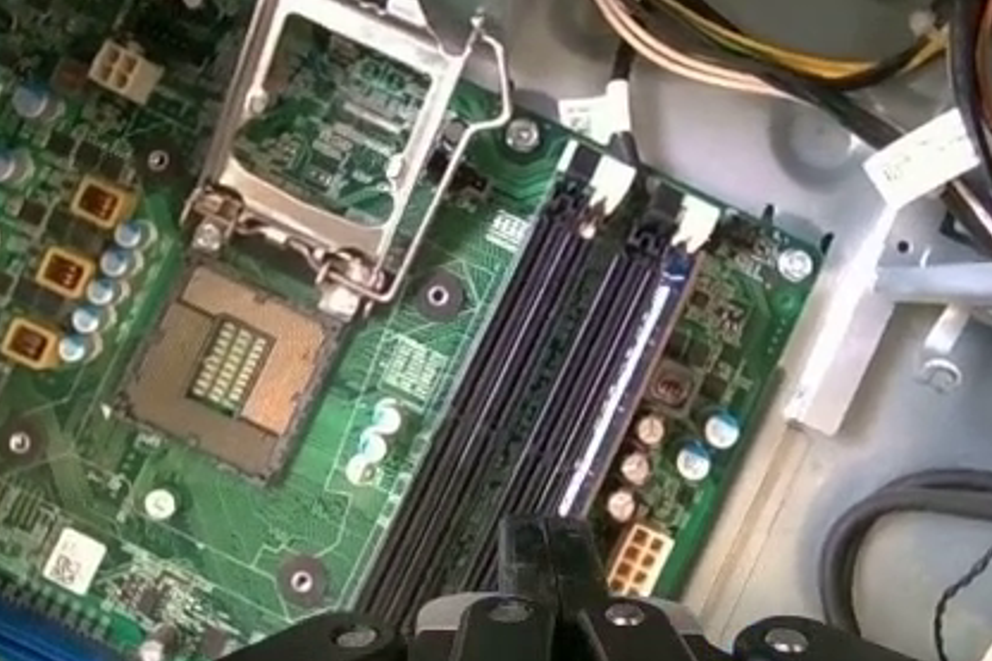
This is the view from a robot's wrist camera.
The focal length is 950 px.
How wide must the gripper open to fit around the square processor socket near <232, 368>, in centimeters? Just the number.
3.9
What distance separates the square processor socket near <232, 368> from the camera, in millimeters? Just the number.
224
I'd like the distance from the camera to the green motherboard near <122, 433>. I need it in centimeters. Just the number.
22.4
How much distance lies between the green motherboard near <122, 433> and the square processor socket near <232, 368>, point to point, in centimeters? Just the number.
3.1
